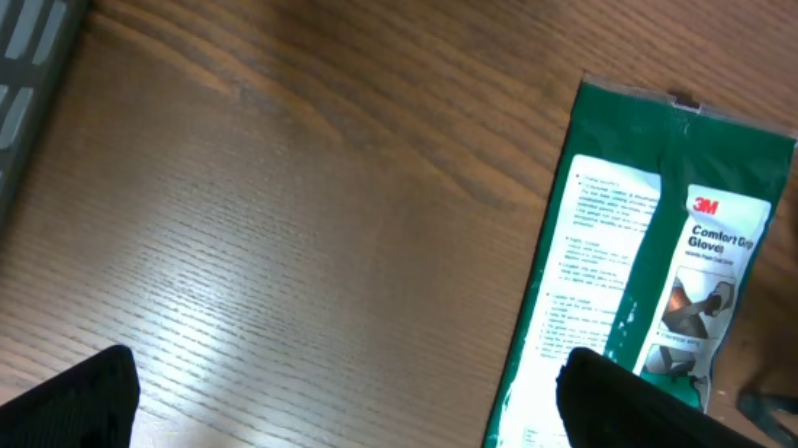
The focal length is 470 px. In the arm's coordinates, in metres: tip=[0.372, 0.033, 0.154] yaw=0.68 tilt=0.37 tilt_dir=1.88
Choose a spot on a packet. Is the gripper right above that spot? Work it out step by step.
Packet: pixel (675, 171)
Going straight down, the gripper lands at: (300, 236)
Gap right in the picture ≈ 0.216 m
Gap up in the picture ≈ 0.036 m
Picture right, in the arm's axes = (cos(yaw), sin(yaw)) = (cos(0.68), sin(0.68)) = (0.778, 0.629)
Picture up, in the arm's axes = (-sin(yaw), cos(yaw)) = (-0.629, 0.778)
Move = gap right · picture right + gap up · picture up = 0.216 · (0.778, 0.629) + 0.036 · (-0.629, 0.778) = (0.145, 0.164) m
Target = tip + move = (0.372, 0.033) + (0.145, 0.164) = (0.517, 0.197) m
Length of the move = √(0.145² + 0.164²) = 0.219 m
Lined up (within 0.02 m)? 0.219 ≥ 0.02, so no
